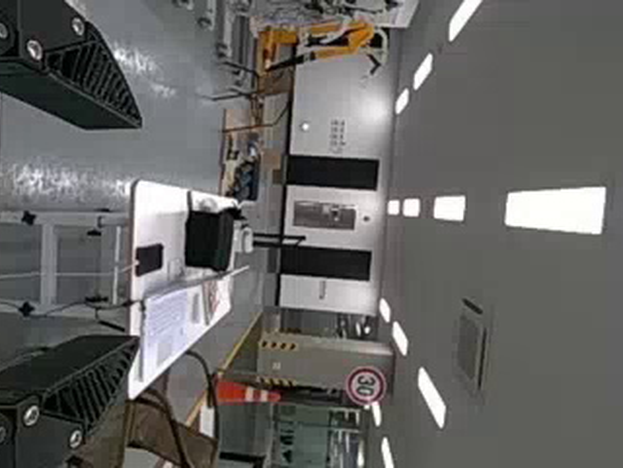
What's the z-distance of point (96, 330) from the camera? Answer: Approximately 222 cm
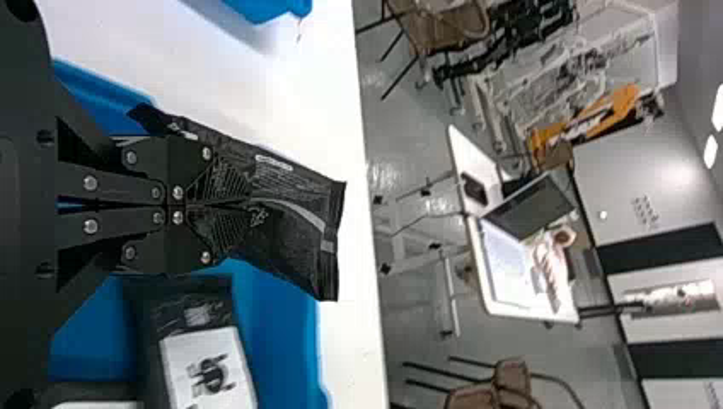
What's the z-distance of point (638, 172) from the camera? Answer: Approximately 814 cm
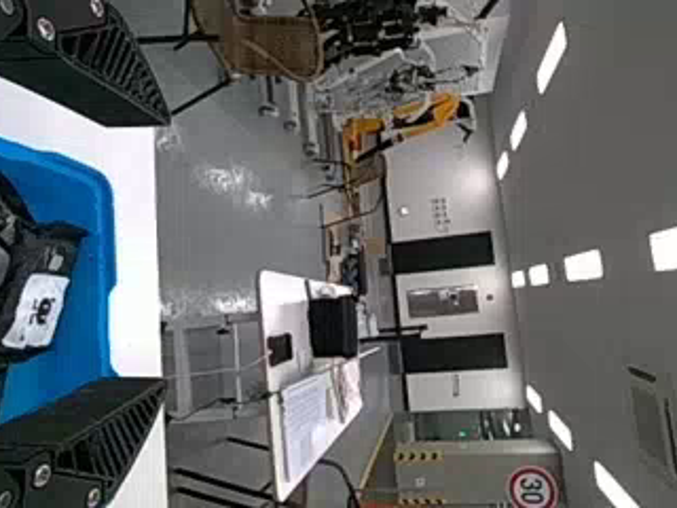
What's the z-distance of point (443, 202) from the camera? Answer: Approximately 898 cm
